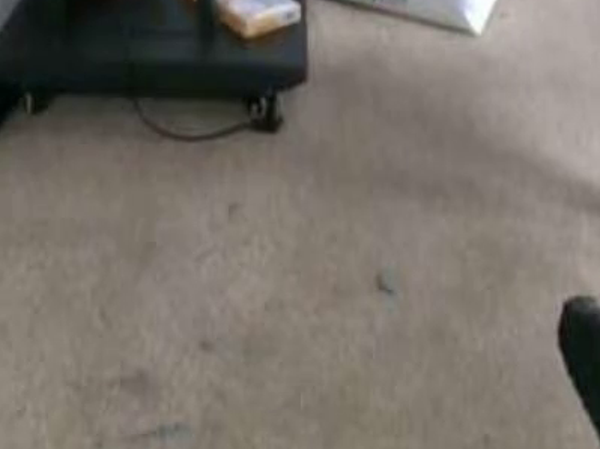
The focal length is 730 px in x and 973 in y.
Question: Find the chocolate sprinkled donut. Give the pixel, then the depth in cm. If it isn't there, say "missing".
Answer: missing

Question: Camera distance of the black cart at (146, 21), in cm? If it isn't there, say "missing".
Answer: 99.3

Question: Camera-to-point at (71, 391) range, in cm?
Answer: 61.8

